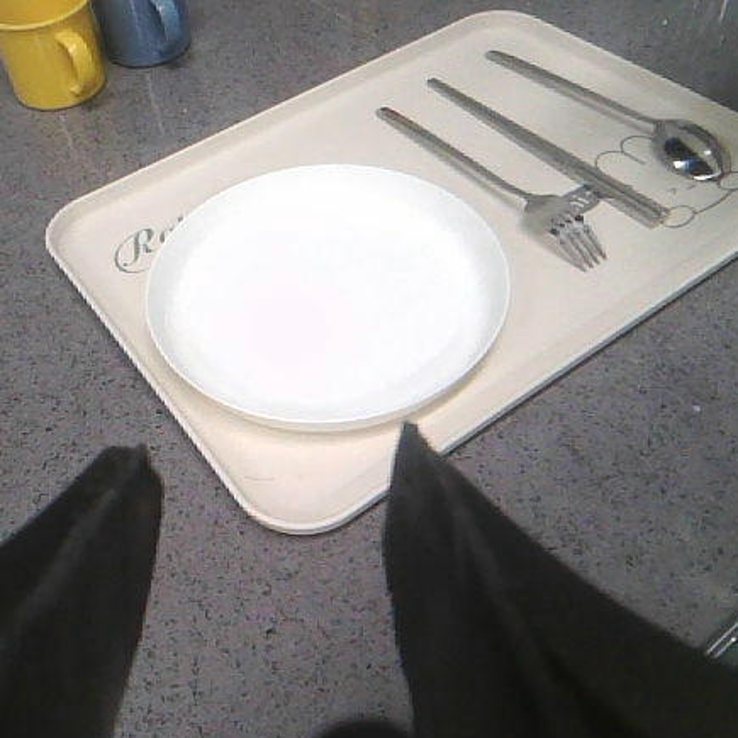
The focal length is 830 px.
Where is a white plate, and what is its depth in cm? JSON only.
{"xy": [323, 297], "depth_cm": 43.3}
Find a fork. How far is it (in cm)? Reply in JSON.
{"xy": [555, 216], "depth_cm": 45.2}
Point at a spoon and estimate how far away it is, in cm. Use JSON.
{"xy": [684, 145], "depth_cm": 48.1}
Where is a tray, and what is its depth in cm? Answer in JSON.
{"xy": [296, 480], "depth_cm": 36.4}
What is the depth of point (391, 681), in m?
0.31
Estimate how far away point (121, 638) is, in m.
0.10
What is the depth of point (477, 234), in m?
0.43
